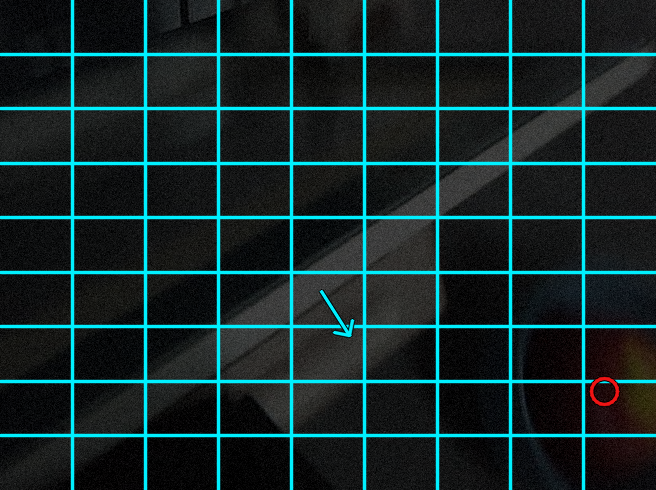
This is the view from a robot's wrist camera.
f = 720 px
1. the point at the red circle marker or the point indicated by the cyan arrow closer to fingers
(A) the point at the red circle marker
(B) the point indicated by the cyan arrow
(B) the point indicated by the cyan arrow
